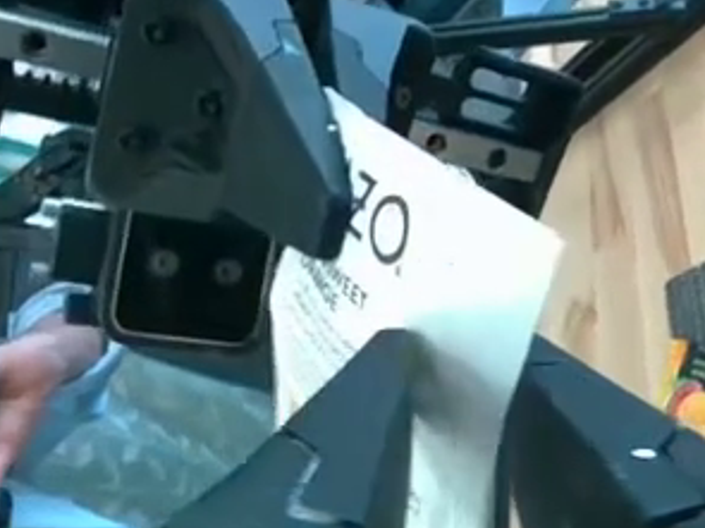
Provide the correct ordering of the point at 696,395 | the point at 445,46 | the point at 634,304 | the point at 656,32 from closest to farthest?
the point at 445,46 < the point at 696,395 < the point at 634,304 < the point at 656,32

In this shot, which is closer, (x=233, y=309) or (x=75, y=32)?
(x=75, y=32)

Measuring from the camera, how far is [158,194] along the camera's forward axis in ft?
0.586

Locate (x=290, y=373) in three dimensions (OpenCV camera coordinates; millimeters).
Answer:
(-11, 19, 141)

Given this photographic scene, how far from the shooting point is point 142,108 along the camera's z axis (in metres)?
0.174

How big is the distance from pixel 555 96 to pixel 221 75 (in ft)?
0.325

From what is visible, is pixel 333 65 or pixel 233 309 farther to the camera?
pixel 233 309

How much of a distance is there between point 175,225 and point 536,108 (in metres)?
0.109

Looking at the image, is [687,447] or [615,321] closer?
[687,447]

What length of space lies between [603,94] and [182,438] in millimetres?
1886

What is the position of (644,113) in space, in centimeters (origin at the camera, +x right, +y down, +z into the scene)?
(24.2, -12.5, 63.2)

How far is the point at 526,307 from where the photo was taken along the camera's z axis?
9.2 cm

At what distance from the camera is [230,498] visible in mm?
64

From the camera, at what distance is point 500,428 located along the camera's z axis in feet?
0.317

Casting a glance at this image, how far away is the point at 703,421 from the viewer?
0.445m

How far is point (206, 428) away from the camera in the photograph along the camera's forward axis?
2.342 metres

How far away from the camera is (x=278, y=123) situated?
0.136 meters

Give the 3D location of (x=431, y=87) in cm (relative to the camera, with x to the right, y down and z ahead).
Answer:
(2.2, -4.9, 21.3)

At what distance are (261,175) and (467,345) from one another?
57 mm

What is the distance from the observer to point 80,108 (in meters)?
0.191

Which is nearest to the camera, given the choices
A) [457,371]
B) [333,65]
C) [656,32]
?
[457,371]

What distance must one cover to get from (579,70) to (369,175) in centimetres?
64.7

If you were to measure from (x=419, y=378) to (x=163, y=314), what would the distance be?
134 mm
